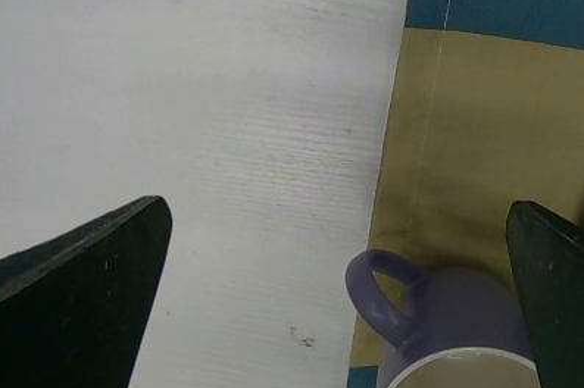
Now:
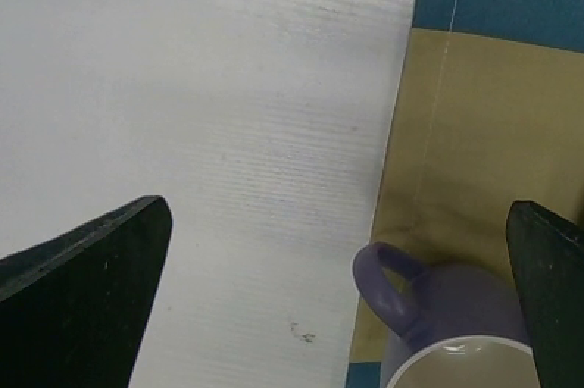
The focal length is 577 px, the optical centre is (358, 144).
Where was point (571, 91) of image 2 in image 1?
[571, 89]
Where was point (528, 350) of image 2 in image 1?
[530, 362]
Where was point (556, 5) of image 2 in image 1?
[554, 0]
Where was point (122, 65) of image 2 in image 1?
[112, 71]
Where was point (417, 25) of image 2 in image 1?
[410, 24]
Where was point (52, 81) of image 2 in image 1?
[43, 89]
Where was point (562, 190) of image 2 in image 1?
[563, 190]
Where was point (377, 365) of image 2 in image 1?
[376, 371]
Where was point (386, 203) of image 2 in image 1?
[383, 206]
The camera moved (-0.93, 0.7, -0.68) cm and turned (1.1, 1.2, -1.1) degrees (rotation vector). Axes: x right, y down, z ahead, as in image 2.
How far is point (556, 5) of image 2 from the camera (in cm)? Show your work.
Match in image 1: (554, 0)
Lens distortion: small
With the camera's turn undone = (554, 0) rotated by (-1.1, -1.2, 1.1) degrees = (542, 16)
Parallax in x = 542 - 556 = -14 px
Pixels from centre = 542 - 358 = 184 px
Depth = (focal length × move right - pixels from centre × move ahead) / parallax = (577 × (-0.93) - 184 × (-0.68)) / (-14) = (-536.61 - (-125.12)) / (-14) = -411.49 / (-14) = 29.4 cm
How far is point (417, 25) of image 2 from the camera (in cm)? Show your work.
Match in image 1: (410, 24)
Lens distortion: small
With the camera's turn undone = (410, 24) rotated by (-1.1, -1.2, 1.1) degrees = (400, 37)
Parallax in x = 400 - 417 = -17 px
Pixels from centre = 400 - 358 = 42 px
Depth = (focal length × move right - pixels from centre × move ahead) / parallax = (577 × (-0.93) - 42 × (-0.68)) / (-17) = (-536.61 - (-28.56)) / (-17) = -508.05 / (-17) = 29.9 cm
